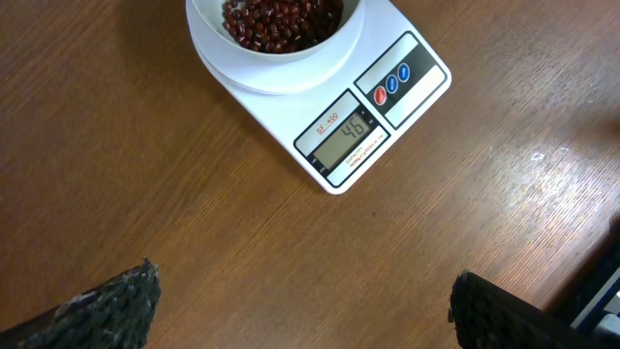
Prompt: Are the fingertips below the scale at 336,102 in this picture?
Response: Yes.

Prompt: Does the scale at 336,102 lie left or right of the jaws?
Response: Hmm, right.

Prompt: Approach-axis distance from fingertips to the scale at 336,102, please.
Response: Around 0.199 m forward.

